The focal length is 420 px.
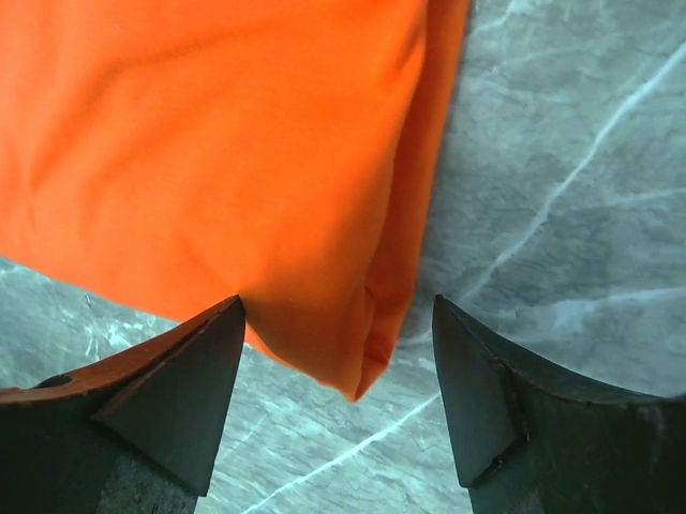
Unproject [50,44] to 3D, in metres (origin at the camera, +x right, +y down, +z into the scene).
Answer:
(-0.117, -0.082, 0.163)

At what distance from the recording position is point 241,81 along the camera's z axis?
13.3 centimetres

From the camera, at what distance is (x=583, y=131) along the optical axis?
4.25 inches

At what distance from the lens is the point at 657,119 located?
10.0 cm

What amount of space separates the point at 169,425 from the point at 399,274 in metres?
0.08

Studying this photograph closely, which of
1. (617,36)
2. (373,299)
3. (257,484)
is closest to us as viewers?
(617,36)

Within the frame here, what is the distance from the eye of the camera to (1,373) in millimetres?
387

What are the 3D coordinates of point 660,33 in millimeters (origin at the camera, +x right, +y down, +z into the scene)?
(69, -50, 93)

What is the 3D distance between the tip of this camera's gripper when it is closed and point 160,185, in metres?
0.09

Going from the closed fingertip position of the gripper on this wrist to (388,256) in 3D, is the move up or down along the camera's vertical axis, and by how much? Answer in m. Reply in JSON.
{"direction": "up", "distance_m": 0.018}

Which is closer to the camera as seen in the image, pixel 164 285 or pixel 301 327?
pixel 301 327

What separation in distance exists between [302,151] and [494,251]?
0.223ft

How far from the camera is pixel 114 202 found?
0.18m

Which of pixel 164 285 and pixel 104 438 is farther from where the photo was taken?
pixel 164 285

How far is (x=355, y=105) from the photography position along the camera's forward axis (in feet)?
0.40

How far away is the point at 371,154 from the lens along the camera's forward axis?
121 millimetres

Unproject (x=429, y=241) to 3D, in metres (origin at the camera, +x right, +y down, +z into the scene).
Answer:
(0.026, -0.004, 0.141)

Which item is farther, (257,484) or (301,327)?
(257,484)

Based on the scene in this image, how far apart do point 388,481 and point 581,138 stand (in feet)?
0.60

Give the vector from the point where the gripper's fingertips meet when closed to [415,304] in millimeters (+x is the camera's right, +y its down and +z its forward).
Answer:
(29, 0, 6)

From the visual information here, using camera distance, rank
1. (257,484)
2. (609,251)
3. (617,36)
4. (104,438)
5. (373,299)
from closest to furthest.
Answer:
(104,438) → (617,36) → (609,251) → (373,299) → (257,484)

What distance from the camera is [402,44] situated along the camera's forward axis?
0.11m

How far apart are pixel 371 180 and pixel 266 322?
0.07m

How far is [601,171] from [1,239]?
0.934 ft

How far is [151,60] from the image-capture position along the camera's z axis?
145 mm

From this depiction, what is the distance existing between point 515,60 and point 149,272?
0.534 ft

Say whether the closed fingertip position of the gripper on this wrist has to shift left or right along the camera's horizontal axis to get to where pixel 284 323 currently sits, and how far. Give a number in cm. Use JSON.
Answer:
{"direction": "left", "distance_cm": 1.8}
